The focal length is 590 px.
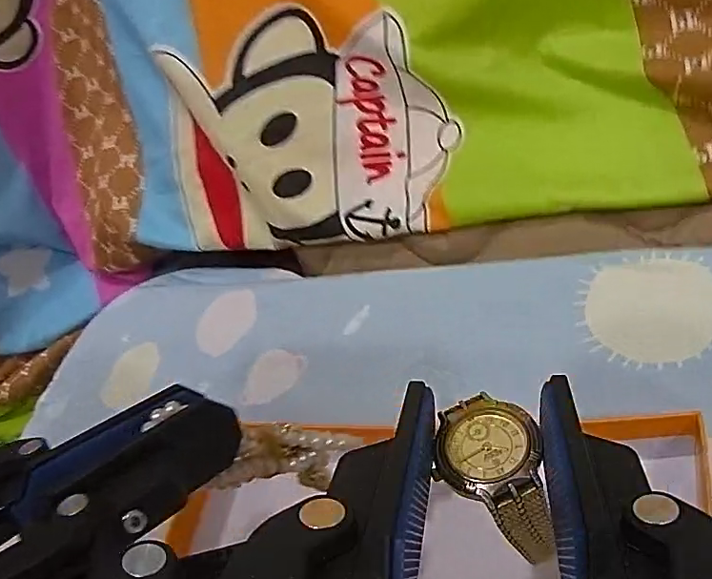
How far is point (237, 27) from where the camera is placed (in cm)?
36.2

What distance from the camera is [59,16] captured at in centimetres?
48.1

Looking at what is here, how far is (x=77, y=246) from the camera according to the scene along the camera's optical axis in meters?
0.549

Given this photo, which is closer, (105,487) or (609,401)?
(105,487)

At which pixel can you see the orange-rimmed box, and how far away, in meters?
(695,435), 0.168 meters

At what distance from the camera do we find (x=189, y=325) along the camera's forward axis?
1.218 feet

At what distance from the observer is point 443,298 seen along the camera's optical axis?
0.948ft

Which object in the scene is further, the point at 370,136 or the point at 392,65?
the point at 370,136

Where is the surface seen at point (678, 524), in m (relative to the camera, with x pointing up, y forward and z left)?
(-0.034, 0.070, -0.044)

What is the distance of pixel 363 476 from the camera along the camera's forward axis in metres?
0.097

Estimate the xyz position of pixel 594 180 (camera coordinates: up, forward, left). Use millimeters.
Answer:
(61, 307, -132)

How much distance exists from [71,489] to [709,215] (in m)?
0.315

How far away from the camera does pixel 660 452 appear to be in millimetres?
178

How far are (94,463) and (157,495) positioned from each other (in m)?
0.015

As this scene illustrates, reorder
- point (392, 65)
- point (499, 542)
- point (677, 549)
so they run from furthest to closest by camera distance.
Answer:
point (392, 65), point (499, 542), point (677, 549)

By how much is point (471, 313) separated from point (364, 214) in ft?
0.403

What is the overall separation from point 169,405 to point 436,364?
14.9cm

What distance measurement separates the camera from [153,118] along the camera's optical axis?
17.05 inches
